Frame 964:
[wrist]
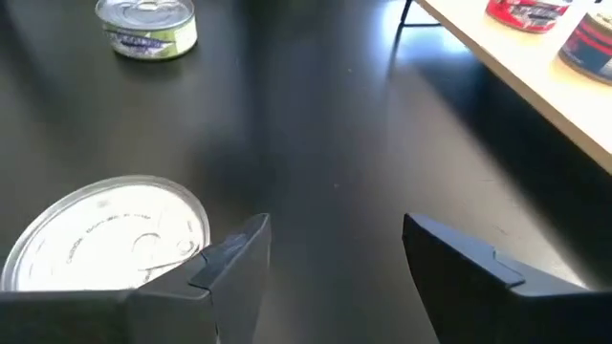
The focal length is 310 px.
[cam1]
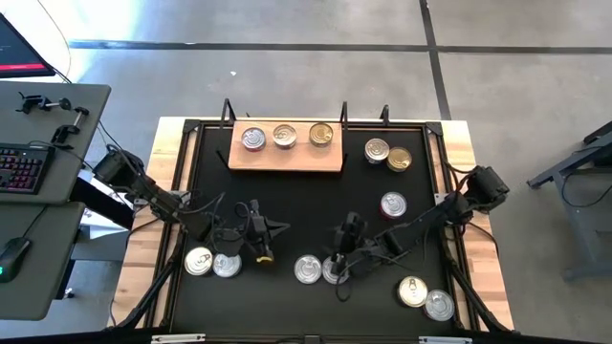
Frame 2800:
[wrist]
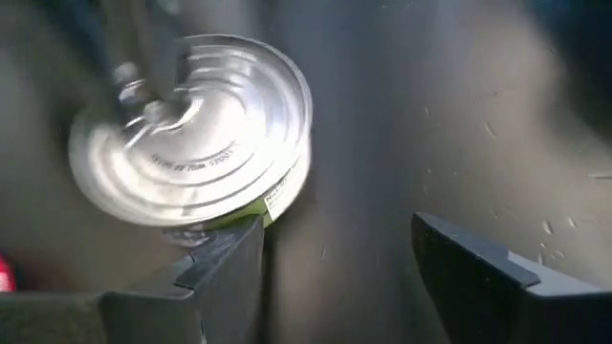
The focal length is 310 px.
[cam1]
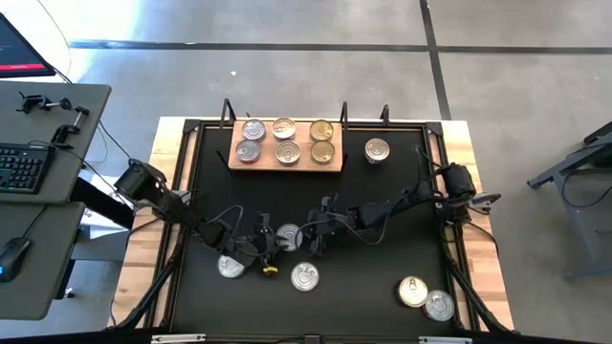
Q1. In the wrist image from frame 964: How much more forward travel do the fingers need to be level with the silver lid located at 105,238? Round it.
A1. The silver lid located at 105,238 lies ahead of the gripper tips, along the gripper axis, by 3 centimetres.

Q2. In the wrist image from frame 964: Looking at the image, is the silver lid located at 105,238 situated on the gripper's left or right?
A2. To bring the tool in line with the silver lid located at 105,238, nudge it left.

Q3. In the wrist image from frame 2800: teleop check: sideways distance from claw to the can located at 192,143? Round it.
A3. With respect to the gripper tips, the lateral displacement of the can located at 192,143 is 6 centimetres to the left.

